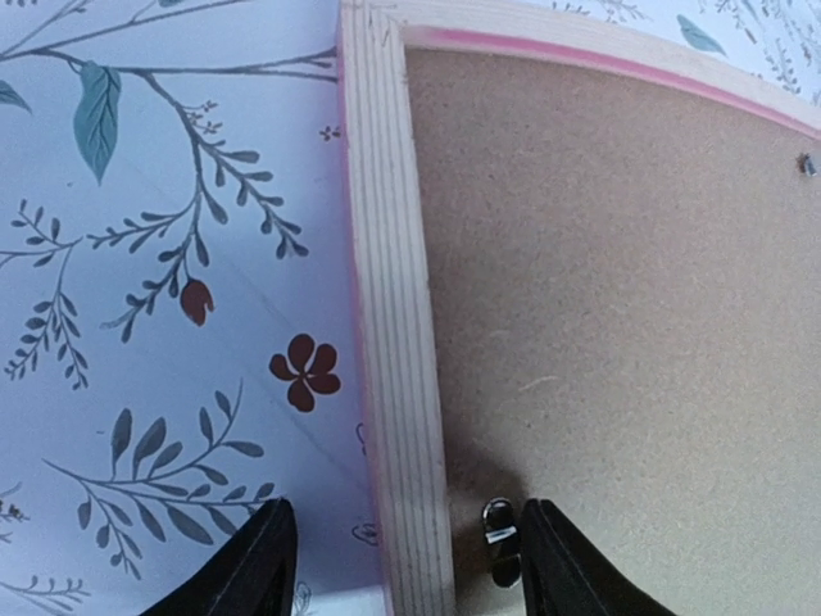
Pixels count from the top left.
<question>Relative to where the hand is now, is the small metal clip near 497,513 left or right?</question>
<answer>right</answer>
